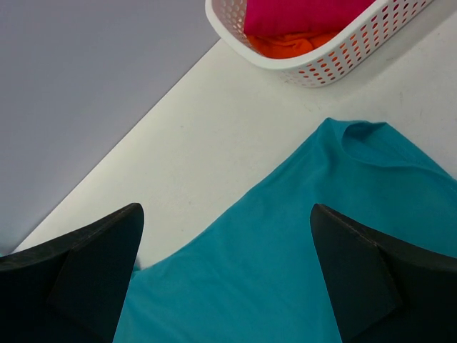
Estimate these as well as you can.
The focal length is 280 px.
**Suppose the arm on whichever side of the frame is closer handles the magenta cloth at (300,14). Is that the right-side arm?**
yes

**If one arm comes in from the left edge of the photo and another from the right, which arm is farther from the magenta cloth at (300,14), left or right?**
left

